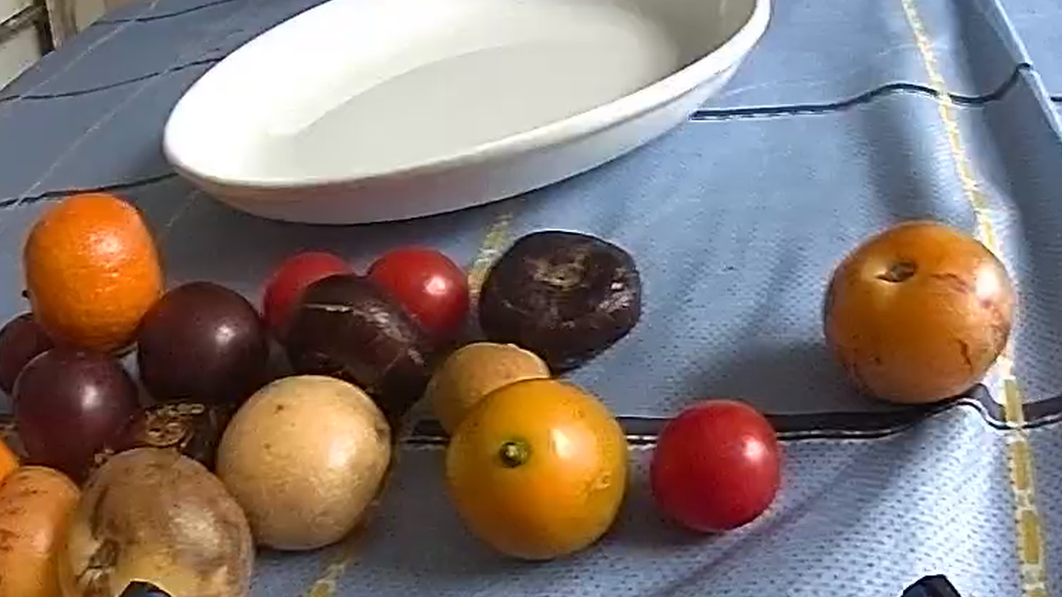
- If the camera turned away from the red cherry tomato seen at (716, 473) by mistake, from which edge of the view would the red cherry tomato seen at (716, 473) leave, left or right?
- right
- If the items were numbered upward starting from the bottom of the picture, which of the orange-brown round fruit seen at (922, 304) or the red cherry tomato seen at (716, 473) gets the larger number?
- the orange-brown round fruit
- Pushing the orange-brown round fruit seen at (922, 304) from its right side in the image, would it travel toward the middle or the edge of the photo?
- the middle
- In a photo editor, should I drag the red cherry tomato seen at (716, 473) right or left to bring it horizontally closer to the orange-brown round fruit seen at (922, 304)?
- right
